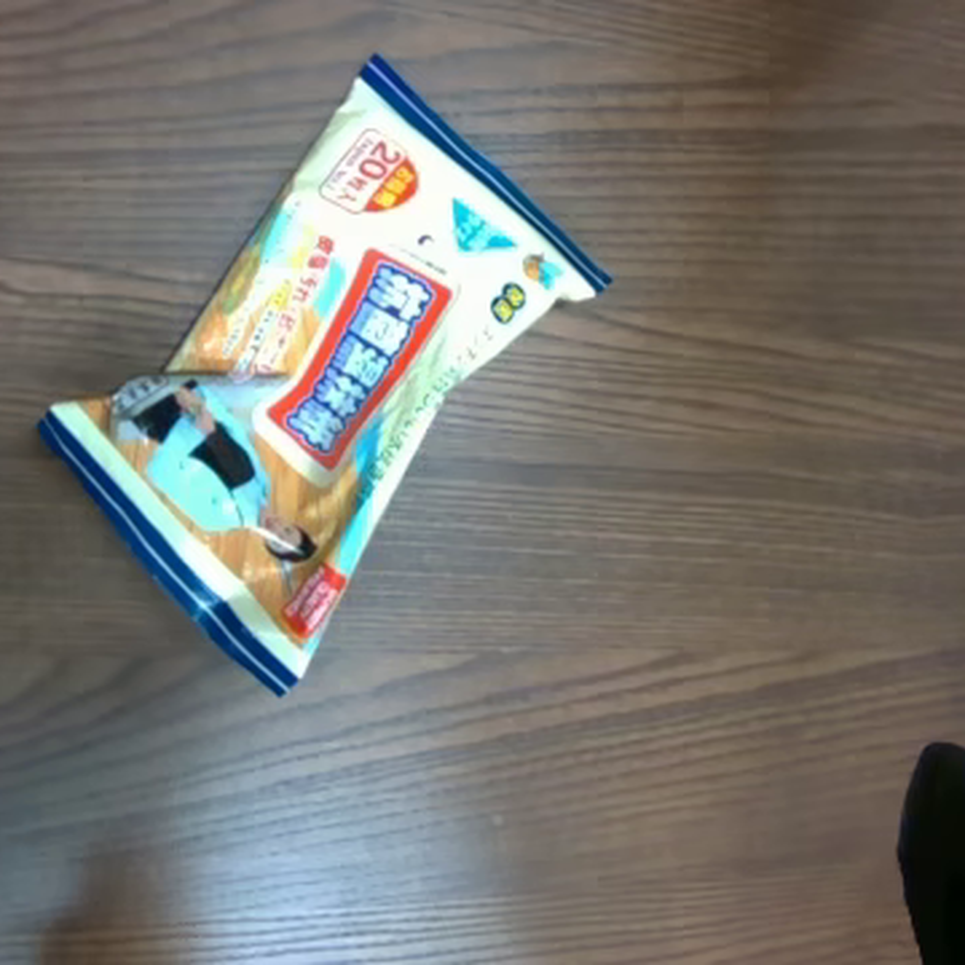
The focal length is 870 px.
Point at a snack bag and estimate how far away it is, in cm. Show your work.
Pixel: (239, 457)
Edges: (150, 570), (506, 180)
Span in pixels = sqrt((506 - 150)^2 + (570 - 180)^2) = 528 px
Real span: about 21.8 cm
Depth = focal length * real span / span in pixels = 870 * 21.8 / 528 = 35.9 cm
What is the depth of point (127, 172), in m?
0.35
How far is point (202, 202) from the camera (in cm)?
36.2
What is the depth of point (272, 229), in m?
0.36
